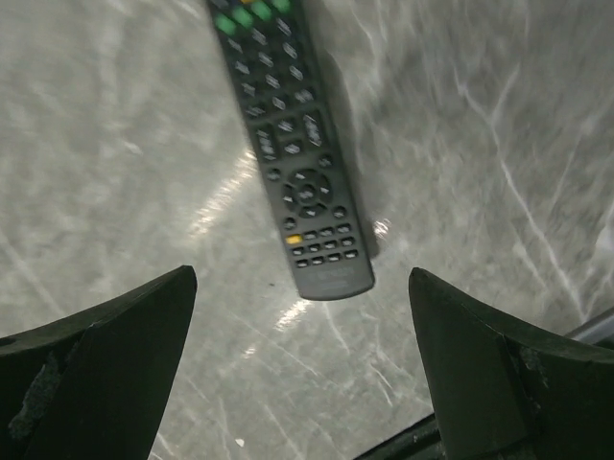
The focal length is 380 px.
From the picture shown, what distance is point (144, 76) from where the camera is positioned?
22.1 cm

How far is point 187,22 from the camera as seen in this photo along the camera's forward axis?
0.672 feet

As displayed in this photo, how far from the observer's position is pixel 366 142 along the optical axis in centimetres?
21.1

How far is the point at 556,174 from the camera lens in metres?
0.20

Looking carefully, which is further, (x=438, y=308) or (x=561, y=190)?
(x=561, y=190)

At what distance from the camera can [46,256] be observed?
29.4 centimetres

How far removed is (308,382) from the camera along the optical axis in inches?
11.38

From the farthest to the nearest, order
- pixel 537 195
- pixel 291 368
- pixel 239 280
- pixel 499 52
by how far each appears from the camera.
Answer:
pixel 291 368
pixel 239 280
pixel 537 195
pixel 499 52

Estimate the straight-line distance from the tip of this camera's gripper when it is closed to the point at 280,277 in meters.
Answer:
0.11

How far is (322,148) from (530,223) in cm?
12.4

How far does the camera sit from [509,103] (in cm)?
18.9

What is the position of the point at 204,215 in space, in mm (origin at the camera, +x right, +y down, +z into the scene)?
(-72, -8, 250)

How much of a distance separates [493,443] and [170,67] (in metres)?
0.23

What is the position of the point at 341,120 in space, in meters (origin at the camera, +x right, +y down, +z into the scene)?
(0.015, -0.060, 0.209)

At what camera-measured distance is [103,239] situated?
0.901ft

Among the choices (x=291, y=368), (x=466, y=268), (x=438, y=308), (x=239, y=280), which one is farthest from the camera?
(x=291, y=368)

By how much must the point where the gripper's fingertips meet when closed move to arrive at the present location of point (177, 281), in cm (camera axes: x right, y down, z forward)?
(-4.2, 0.0, -2.0)

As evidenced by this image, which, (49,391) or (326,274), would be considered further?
(326,274)

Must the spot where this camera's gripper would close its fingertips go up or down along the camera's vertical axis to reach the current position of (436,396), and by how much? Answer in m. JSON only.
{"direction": "down", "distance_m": 0.034}

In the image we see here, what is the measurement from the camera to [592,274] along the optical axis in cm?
21.4

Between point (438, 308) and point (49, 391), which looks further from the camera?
point (438, 308)

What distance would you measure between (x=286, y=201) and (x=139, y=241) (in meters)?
0.13

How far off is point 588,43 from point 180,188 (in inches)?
9.22

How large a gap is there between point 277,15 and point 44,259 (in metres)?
0.26

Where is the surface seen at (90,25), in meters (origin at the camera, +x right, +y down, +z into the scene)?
(-0.129, -0.117, 0.216)

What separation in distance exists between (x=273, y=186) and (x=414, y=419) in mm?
208

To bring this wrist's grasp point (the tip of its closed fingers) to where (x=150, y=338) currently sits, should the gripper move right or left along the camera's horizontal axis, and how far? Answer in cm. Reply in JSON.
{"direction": "left", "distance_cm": 4.2}
